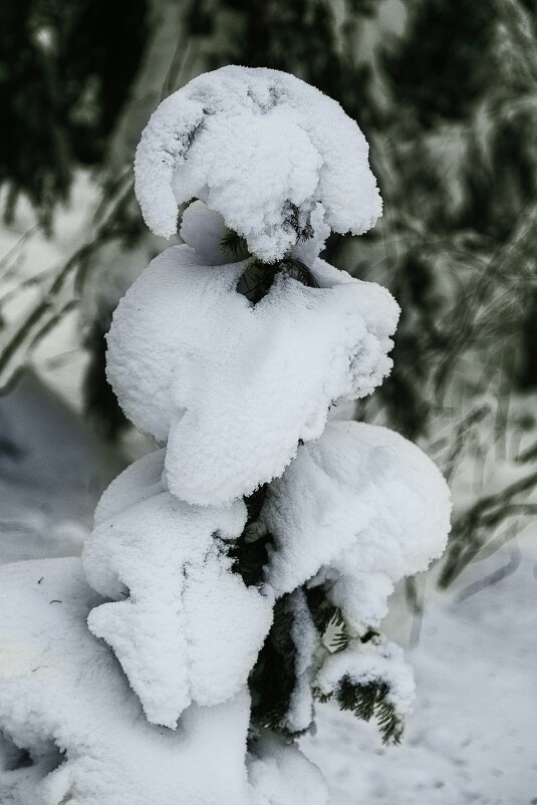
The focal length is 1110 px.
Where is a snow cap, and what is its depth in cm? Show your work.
Position in the image: (257, 159)
Edge pixels: (141, 139), (375, 183)
Apparent span = √((375 - 141)² + (183 - 139)²) = 238 px
True span ≈ 23.6 cm
Distance = focal length · true span / apparent span = 1110 · 23.6 / 238 = 110.1 cm
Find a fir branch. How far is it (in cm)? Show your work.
Position in the image: (368, 706)
Edge pixels: (316, 690), (403, 729)
Apparent span = √((403 - 316)² + (729 - 690)²) = 95 px
True span ≈ 10.6 cm
Distance = focal length · true span / apparent span = 1110 · 10.6 / 95 = 123.9 cm
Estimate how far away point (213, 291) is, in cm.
118.7
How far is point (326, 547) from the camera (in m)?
1.200
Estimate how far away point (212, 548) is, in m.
1.182
